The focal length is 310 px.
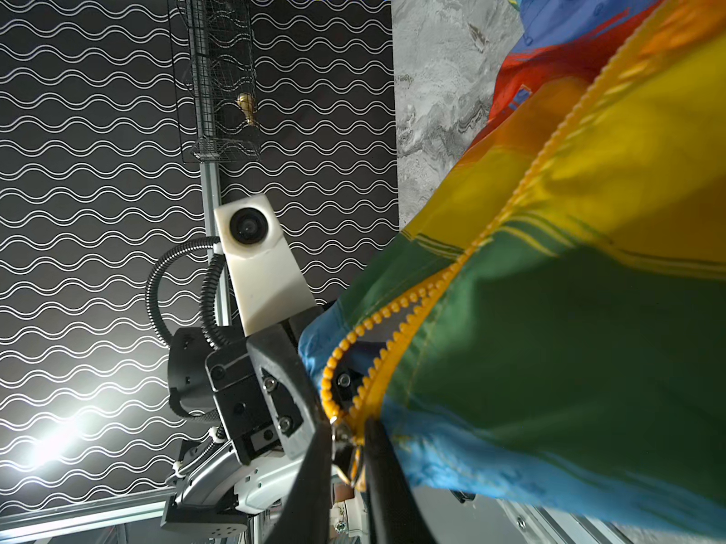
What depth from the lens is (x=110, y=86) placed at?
0.560 m

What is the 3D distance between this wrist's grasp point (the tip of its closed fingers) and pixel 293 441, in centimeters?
7.1

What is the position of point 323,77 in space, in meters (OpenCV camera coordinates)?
(-0.088, -0.399, 0.651)

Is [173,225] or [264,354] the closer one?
[264,354]

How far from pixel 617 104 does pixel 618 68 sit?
0.013 meters

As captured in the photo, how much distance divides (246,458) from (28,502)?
81.3 centimetres

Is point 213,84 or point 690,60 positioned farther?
point 213,84

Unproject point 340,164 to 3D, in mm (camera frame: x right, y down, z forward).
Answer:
(-52, -226, 675)

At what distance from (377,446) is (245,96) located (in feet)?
1.795

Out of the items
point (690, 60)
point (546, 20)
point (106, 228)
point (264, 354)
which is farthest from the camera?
point (106, 228)

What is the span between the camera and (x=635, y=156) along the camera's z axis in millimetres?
83

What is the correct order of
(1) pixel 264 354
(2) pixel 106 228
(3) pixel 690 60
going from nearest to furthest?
(3) pixel 690 60, (1) pixel 264 354, (2) pixel 106 228

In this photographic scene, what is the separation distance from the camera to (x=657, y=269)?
80mm

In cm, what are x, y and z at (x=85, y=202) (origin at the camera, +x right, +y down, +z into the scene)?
(-54.1, -12.7, 56.3)

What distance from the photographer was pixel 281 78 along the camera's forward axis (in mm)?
632

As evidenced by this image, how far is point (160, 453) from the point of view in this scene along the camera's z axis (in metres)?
0.638

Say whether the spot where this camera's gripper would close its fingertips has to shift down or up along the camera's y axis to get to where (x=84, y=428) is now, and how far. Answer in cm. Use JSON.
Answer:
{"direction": "down", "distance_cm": 25.1}

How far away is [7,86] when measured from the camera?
0.522 m

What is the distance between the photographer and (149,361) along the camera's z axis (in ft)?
2.021

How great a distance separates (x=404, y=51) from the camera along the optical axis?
21.84 inches

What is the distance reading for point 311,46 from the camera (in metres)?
0.641

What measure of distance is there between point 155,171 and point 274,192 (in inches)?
9.20

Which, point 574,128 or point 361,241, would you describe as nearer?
point 574,128

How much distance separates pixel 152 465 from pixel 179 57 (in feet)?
2.607

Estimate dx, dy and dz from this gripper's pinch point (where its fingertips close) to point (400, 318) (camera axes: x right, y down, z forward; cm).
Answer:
(1.8, -3.4, 0.5)

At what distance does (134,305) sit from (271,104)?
482 millimetres

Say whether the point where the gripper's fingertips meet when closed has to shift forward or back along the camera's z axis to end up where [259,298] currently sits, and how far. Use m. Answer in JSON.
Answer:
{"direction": "forward", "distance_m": 0.082}
